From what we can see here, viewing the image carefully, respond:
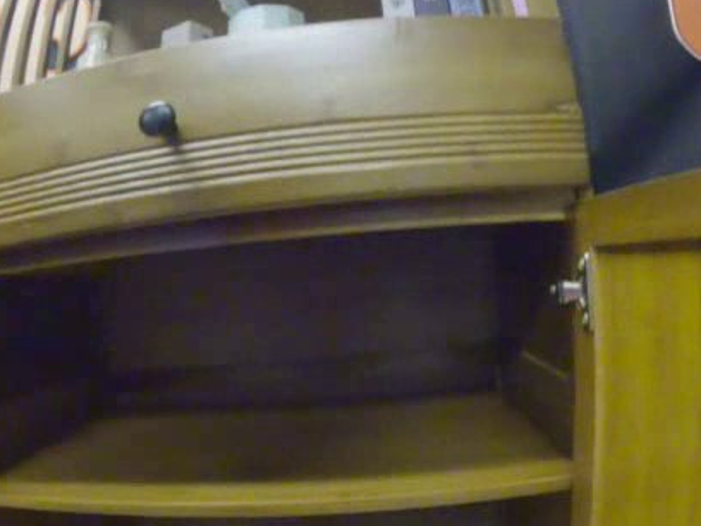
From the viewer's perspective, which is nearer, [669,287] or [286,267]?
[669,287]

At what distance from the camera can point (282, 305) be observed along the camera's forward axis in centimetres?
67.5

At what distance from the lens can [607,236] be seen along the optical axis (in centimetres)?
31.4

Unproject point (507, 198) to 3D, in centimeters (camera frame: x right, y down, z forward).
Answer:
(10.6, -5.2, 36.5)

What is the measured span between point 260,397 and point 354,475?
11.64 inches

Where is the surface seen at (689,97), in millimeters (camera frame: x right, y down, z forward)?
(613, -376, 850)

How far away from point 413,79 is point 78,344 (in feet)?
1.753

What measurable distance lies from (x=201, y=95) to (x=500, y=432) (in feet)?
1.328

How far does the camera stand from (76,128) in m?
0.366

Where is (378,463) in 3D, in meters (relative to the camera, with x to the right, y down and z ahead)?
(0.021, 0.182, 0.418)

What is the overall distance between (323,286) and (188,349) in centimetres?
19.8

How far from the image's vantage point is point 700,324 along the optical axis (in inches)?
8.91

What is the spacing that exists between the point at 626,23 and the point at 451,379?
2.693 feet

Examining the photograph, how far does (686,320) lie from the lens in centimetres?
23.8

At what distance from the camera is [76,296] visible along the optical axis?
648mm

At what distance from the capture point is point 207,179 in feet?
1.174

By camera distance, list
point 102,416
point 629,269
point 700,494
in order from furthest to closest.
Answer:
point 102,416 → point 629,269 → point 700,494

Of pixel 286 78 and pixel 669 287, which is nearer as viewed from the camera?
pixel 669 287

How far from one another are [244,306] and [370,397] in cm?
20.0

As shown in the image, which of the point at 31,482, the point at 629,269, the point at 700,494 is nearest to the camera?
the point at 700,494

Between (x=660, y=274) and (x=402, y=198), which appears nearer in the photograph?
(x=660, y=274)

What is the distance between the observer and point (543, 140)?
1.163ft

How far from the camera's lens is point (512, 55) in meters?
0.368
